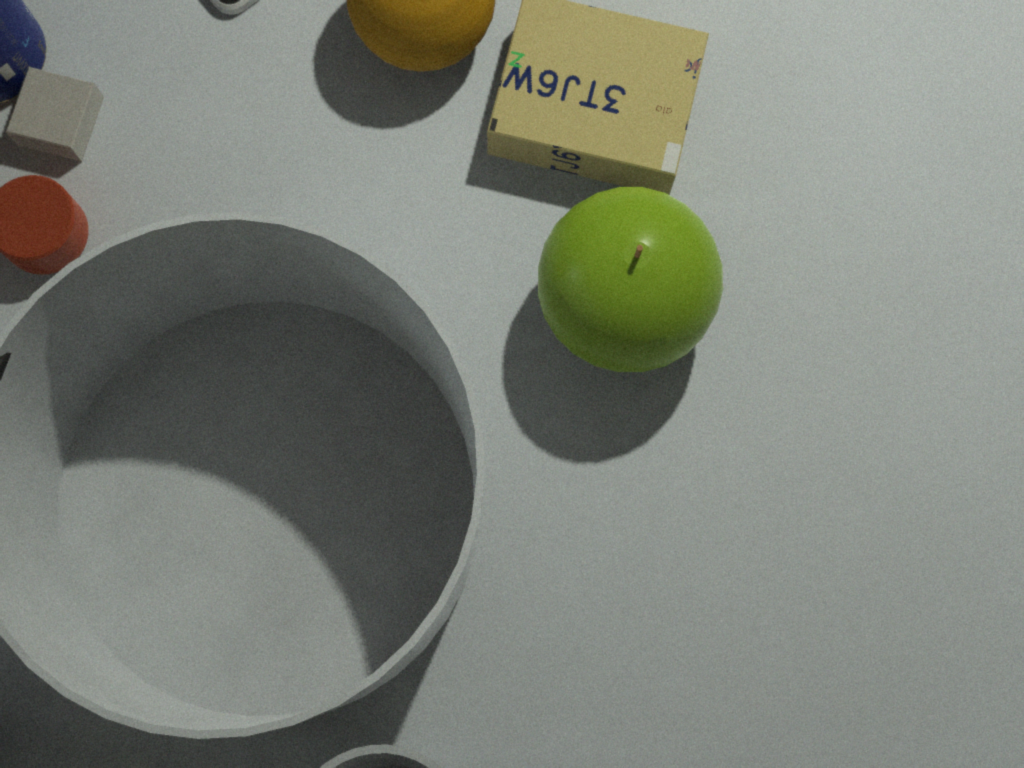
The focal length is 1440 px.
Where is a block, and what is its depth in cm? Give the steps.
Location: (55, 114)
Endpoints: (17, 101), (93, 126)
Span in pixels = √((93 - 17)² + (126 - 101)²) = 80 px
Actual span ≈ 3.6 cm
Distance from the camera = focal length · actual span / span in pixels = 1440 · 3.6 / 80 = 64.8 cm
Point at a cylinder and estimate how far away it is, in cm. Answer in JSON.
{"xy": [40, 225], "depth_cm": 65.4}
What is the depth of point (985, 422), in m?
0.66
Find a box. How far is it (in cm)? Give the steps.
Location: (596, 93)
Endpoints: (503, 71), (689, 115)
Span in pixels = √((689 - 503)² + (115 - 71)²) = 191 px
Actual span ≈ 8.8 cm
Distance from the camera = focal length · actual span / span in pixels = 1440 · 8.8 / 191 = 66.3 cm
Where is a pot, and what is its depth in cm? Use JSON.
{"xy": [231, 476], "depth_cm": 65.2}
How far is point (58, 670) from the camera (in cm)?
53.9
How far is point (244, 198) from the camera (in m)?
0.68
